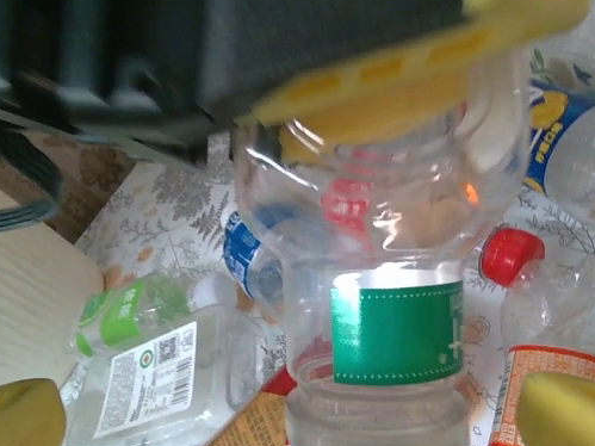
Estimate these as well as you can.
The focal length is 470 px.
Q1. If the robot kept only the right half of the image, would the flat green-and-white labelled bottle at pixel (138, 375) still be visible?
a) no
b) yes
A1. a

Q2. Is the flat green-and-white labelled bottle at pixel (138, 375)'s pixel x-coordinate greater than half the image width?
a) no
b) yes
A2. a

